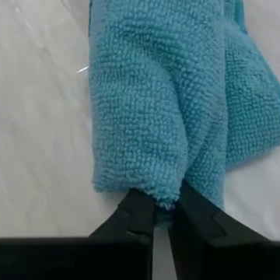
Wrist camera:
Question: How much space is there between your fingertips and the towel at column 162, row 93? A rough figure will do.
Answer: 0.04 metres

